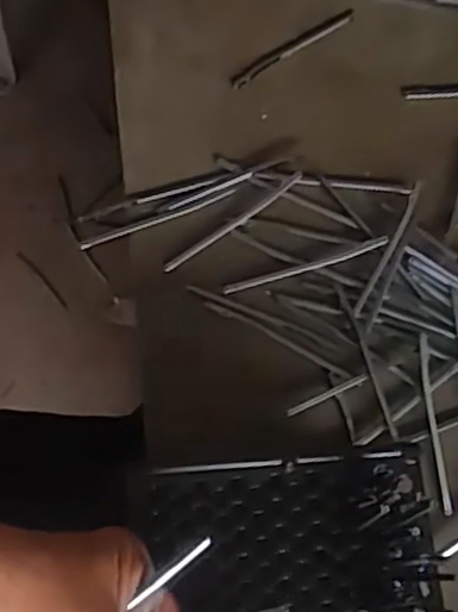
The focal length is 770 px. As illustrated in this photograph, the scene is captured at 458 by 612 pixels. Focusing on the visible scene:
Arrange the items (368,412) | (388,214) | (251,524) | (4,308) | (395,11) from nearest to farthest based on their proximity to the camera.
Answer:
(251,524)
(368,412)
(388,214)
(395,11)
(4,308)

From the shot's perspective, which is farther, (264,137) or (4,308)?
(4,308)

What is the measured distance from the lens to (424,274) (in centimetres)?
50.4

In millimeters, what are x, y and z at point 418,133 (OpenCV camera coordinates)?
(125, -113, 544)

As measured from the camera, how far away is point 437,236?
516mm

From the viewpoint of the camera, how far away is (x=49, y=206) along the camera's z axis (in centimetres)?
104.6

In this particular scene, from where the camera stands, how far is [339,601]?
34.7 cm

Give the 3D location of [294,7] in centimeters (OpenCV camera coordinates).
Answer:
(4.4, -20.6, 57.0)

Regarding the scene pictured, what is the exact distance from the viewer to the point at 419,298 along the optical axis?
19.62 inches

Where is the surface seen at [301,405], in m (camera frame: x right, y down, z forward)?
(0.043, 0.060, 0.464)

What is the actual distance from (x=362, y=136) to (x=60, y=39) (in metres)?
0.70

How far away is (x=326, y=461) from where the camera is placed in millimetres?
371

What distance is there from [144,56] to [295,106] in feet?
0.35

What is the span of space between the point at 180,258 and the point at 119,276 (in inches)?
21.14

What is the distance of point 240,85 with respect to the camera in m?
0.54

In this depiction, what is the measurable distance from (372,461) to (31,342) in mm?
715

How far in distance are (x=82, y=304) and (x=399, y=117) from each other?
58.2cm

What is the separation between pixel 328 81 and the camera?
0.55 m

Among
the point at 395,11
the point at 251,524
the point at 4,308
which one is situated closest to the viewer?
the point at 251,524

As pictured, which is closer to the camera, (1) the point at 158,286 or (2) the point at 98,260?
(1) the point at 158,286

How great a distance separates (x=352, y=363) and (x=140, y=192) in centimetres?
17.4

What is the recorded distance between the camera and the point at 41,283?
1.03 meters

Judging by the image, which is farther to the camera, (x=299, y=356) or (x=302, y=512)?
(x=299, y=356)
